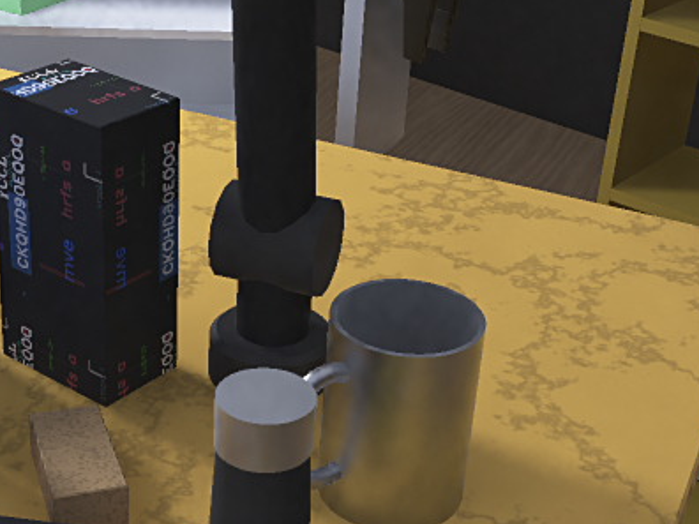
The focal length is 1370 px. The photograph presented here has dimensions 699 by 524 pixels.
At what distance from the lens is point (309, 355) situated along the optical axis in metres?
0.800

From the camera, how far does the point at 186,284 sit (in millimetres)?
933

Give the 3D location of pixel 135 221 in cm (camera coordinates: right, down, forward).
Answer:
(-11.9, -2.3, 76.1)

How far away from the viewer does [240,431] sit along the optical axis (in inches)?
15.42

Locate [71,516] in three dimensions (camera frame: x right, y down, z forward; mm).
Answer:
(-140, 128, 685)

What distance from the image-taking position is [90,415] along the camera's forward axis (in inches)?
29.17

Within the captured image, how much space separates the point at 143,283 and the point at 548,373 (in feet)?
0.860

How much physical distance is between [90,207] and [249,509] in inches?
14.55

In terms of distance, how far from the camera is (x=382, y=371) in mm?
670

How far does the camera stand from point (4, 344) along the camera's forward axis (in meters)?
0.834

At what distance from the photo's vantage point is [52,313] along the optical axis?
794 mm

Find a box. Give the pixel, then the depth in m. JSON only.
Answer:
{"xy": [87, 226], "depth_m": 0.748}

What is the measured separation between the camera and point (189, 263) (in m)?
0.961
